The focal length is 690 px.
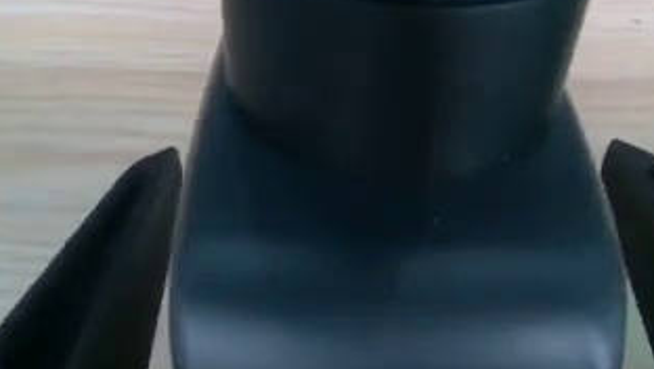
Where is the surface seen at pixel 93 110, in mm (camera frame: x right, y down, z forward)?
(-87, -28, 258)

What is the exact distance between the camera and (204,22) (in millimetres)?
303

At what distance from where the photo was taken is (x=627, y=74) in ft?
0.941

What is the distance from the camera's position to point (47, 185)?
22.8cm

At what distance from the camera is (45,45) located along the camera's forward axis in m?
0.287

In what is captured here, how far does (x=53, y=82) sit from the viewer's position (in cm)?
26.9

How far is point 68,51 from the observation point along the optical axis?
28.4 centimetres

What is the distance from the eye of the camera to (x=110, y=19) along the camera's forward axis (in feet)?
0.991

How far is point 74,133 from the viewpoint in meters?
0.248

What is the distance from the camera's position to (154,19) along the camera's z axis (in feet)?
0.995
